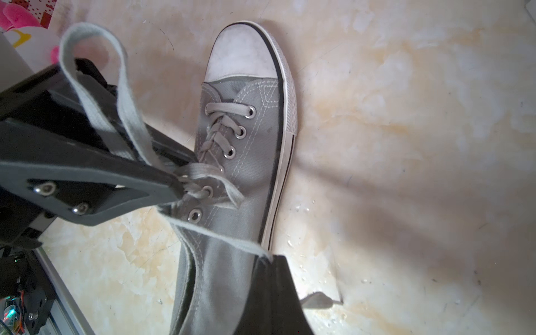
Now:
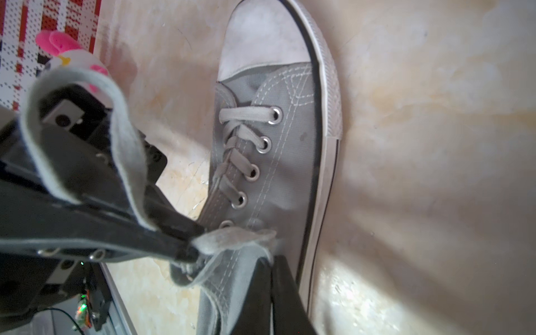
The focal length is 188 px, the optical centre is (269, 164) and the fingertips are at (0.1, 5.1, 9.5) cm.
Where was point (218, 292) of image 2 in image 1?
[196, 245]
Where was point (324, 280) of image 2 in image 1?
[280, 237]
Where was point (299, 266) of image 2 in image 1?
[262, 223]
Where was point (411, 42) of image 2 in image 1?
[341, 75]
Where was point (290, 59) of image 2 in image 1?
[263, 74]
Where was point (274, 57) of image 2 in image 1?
[252, 71]
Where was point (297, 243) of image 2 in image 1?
[262, 205]
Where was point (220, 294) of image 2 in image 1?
[197, 247]
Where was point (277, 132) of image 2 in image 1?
[251, 124]
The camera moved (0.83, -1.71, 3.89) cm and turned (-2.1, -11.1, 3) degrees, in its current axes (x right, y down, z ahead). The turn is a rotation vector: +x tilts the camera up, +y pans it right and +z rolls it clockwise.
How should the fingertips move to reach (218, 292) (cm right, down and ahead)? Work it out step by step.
In image 1: (196, 245)
Lens distortion: small
Corrected for the turn = (196, 245) rotated by (2.1, 11.1, -3) degrees = (240, 236)
Disparity in y = 236 - 292 = -56 px
Pixels from centre = 236 - 164 = 72 px
Depth = (focal length · move down - pixels from centre · move ahead) / disparity = (188 · (-1.71) - 72 · 3.89) / (-56) = (-321.48 - 280.08) / (-56) = -601.56 / (-56) = 10.7 cm
Right of the camera ≈ -2.9 cm
Down from the camera ≈ 6.8 cm
Offset = (right, down, depth) - fingertips = (-2.9, 6.8, 10.7) - (0.1, 5.1, 9.5) = (-3.0, 1.7, 1.2) cm
Between the fingers? no
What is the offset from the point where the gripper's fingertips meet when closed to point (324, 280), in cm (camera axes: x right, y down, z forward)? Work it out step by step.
In image 1: (280, 237)
Lens distortion: small
Corrected for the turn = (280, 237) rotated by (2.1, 11.1, -3) degrees = (321, 230)
Disparity in y = 230 - 280 = -50 px
Pixels from centre = 230 - 164 = 66 px
Depth = (focal length · move down - pixels from centre · move ahead) / disparity = (188 · (-1.71) - 66 · 3.89) / (-50) = (-321.48 - 256.74) / (-50) = -578.22 / (-50) = 11.6 cm
Right of the camera ≈ 3.4 cm
Down from the camera ≈ 6.7 cm
Offset = (right, down, depth) - fingertips = (3.4, 6.7, 11.6) - (0.1, 5.1, 9.5) = (3.3, 1.6, 2.1) cm
Between the fingers? no
